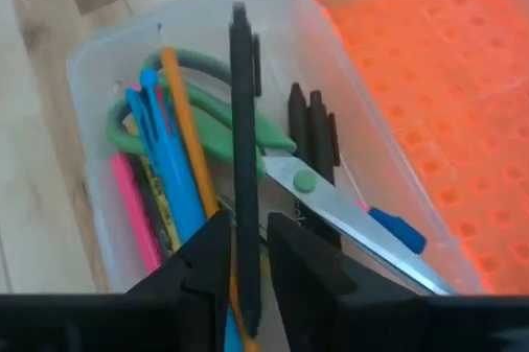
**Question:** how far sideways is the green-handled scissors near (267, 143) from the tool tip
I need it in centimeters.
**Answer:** right by 1.3

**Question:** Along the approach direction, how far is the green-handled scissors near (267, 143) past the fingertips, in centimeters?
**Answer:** 5.7

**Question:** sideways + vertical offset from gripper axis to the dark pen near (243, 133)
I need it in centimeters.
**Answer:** left by 0.2, up by 2.6

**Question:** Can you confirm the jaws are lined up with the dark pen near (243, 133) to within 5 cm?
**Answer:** yes

